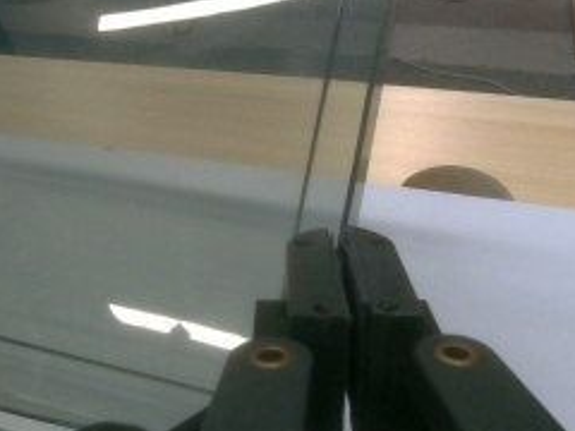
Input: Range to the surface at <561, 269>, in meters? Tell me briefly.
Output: Approximately 0.173 metres.
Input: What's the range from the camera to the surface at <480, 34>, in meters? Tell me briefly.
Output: Depth: 1.561 metres.
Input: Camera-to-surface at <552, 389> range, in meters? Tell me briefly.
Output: Close to 0.145 metres.
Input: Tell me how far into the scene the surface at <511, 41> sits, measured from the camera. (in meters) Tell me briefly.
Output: 1.517 metres, roughly.
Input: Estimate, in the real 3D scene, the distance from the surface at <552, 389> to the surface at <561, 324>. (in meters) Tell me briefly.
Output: Approximately 0.023 metres.
